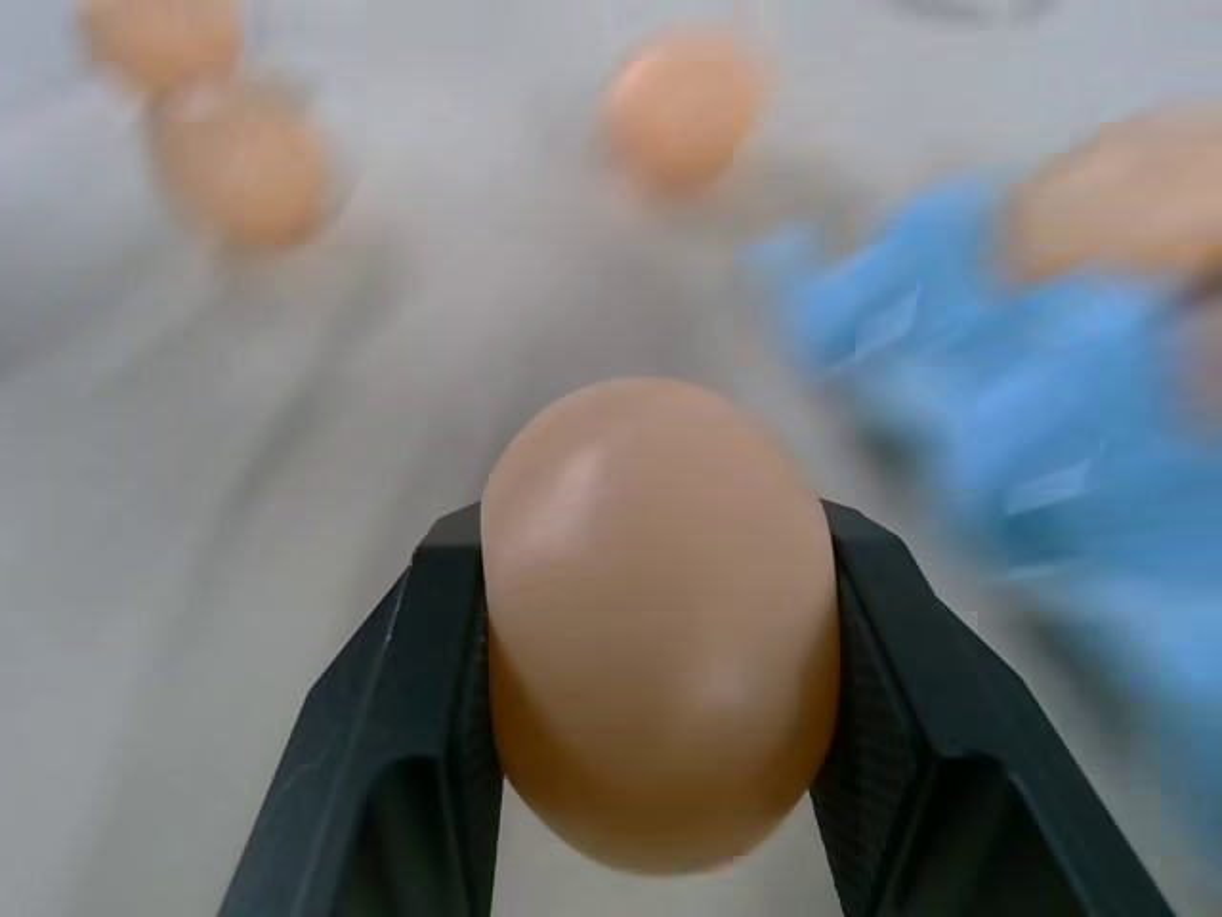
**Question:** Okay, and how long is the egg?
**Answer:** 48 millimeters

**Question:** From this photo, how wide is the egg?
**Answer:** 32 millimeters

